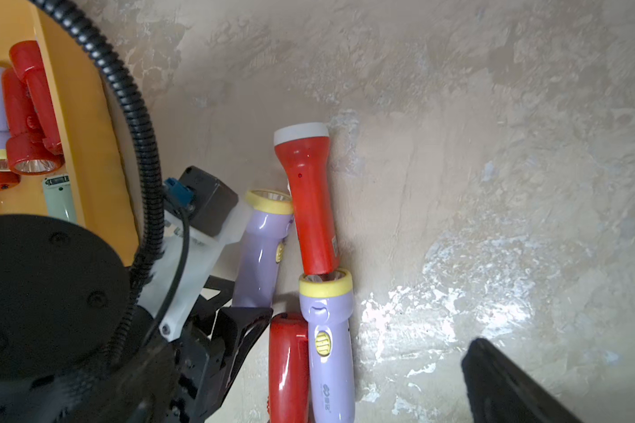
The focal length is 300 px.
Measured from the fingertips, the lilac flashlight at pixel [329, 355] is 0.17 m away.
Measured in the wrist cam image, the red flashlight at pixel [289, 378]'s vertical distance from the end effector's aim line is 0.17 m down.
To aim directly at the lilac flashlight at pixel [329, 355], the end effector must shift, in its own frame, down.
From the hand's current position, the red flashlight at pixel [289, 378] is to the left.
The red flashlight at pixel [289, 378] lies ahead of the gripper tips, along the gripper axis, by 0.10 m.
